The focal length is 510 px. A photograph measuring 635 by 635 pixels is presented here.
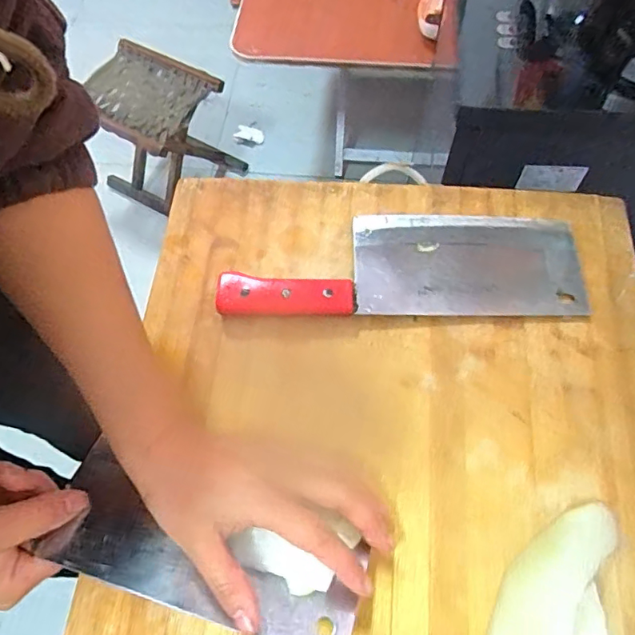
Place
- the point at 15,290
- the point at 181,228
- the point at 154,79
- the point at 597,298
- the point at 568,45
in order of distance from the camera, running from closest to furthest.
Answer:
1. the point at 15,290
2. the point at 597,298
3. the point at 181,228
4. the point at 568,45
5. the point at 154,79

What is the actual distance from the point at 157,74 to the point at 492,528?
118.3 centimetres

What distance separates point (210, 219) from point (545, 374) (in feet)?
0.92

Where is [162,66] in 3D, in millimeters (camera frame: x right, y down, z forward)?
(-350, -567, 1157)

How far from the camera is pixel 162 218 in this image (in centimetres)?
132.5

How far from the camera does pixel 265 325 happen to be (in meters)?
0.38

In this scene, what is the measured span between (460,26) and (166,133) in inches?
25.22

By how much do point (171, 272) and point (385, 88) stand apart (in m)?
1.23

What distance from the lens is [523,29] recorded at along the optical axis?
2.188 feet

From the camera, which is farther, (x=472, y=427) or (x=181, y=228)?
(x=181, y=228)

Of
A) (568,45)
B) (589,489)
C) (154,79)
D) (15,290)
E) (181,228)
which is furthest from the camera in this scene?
(154,79)

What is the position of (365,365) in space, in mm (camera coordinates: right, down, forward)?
(34, 34, 362)

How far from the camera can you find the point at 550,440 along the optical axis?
0.34 metres

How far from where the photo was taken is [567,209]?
40.7 cm

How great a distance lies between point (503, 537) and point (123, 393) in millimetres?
242

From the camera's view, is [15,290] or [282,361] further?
[282,361]

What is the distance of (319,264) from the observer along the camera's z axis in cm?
39.4

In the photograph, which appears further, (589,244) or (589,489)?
(589,244)

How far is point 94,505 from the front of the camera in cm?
30.8

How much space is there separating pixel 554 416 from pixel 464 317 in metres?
0.09

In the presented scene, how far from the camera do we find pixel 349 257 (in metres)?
0.39

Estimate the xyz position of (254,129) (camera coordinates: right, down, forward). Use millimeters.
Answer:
(-176, -527, 1437)

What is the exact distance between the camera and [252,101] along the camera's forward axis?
148.4 cm
